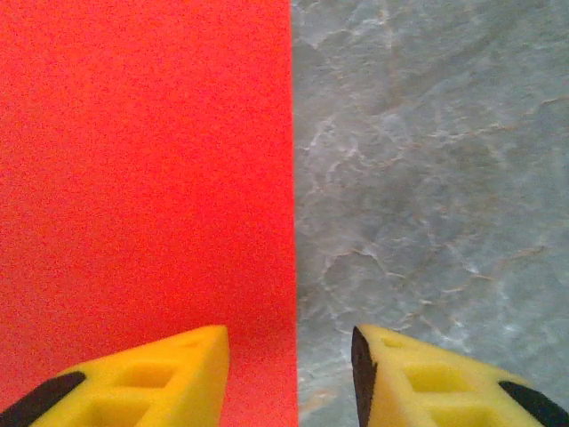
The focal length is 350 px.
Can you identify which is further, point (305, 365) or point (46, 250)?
point (305, 365)

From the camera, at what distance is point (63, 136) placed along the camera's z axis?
10.4 centimetres

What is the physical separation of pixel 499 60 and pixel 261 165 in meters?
0.109

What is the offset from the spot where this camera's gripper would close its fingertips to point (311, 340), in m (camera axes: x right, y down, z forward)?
(0.010, 0.011, 0.033)

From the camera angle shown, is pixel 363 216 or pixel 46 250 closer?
pixel 46 250

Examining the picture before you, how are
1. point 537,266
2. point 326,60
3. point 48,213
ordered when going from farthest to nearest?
point 537,266, point 326,60, point 48,213

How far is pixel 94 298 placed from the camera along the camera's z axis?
0.108m

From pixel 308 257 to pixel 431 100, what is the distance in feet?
0.255

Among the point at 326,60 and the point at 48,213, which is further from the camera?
the point at 326,60

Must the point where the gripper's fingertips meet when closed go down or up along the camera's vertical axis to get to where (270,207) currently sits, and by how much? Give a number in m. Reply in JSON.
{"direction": "up", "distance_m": 0.037}

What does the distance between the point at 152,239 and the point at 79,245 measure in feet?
0.070

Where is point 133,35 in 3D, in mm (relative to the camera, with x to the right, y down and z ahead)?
(-45, -56, 107)

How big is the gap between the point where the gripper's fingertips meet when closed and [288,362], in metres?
0.034

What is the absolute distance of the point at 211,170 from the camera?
114 millimetres

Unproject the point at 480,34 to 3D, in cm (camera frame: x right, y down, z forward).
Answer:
(8.1, -7.3, 13.9)

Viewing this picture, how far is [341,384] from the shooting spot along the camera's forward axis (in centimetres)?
13.0

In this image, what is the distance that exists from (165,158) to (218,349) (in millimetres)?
60

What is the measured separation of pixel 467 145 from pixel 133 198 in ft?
0.416

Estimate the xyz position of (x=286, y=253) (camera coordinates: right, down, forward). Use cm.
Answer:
(0.2, 1.3, 12.2)

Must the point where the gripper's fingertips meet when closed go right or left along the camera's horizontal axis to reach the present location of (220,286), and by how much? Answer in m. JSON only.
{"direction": "left", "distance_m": 0.021}

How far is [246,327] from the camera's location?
118mm

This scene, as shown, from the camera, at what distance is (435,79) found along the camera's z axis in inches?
5.33

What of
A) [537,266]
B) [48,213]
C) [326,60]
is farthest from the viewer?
[537,266]

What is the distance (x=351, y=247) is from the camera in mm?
129

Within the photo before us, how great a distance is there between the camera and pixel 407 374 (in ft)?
0.223

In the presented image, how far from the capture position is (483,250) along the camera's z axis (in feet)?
0.469

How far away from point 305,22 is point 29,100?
0.092 metres
